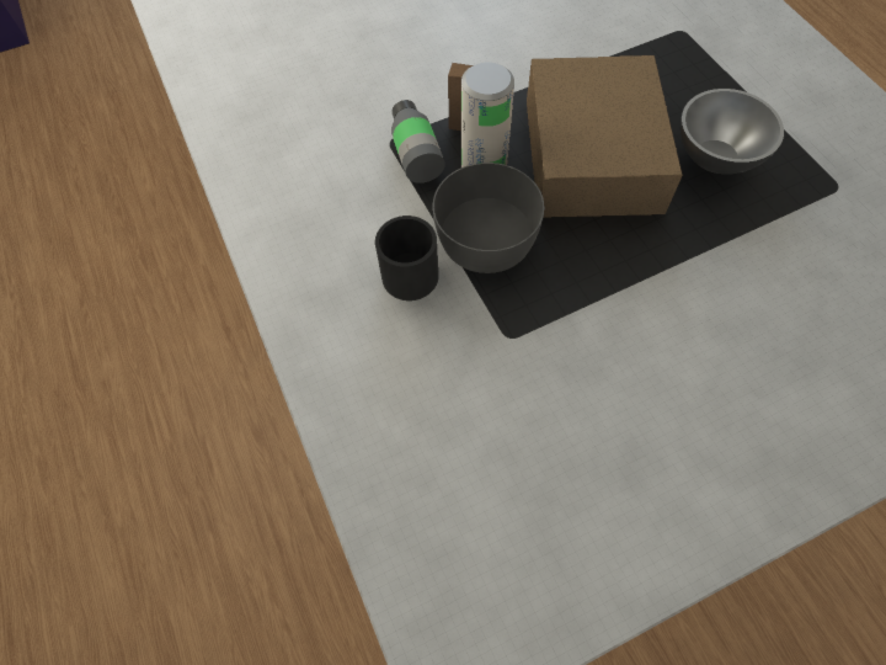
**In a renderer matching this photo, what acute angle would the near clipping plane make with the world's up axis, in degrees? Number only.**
62

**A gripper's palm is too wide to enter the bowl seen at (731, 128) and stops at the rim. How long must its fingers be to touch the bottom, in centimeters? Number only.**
5

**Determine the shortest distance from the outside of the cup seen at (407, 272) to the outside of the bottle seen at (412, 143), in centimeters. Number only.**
9

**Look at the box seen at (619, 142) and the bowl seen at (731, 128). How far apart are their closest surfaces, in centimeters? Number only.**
2

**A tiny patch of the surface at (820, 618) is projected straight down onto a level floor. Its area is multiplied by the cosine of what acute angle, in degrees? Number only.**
0

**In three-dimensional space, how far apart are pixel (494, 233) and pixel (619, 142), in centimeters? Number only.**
16

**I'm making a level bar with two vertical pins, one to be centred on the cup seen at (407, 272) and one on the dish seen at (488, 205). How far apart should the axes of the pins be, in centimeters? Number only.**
10

